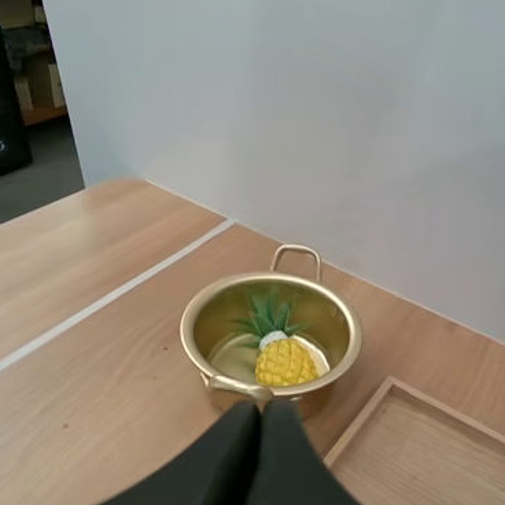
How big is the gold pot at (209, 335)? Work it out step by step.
Actual size ≈ 15.7 cm
Edges: (239, 275), (314, 411)
Apparent size = √((314 − 239)² + (411 − 275)²) = 155 px
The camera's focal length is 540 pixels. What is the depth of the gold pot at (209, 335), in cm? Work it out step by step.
Depth = focal length × actual size ÷ apparent size = 540 × 15.7 ÷ 155 = 54.7 cm
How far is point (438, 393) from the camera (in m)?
0.54
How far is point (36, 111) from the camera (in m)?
2.26
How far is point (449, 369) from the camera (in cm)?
56.9
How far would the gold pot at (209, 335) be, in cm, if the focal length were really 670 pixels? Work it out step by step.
Depth = focal length × actual size ÷ apparent size = 670 × 15.7 ÷ 155 = 67.9 cm
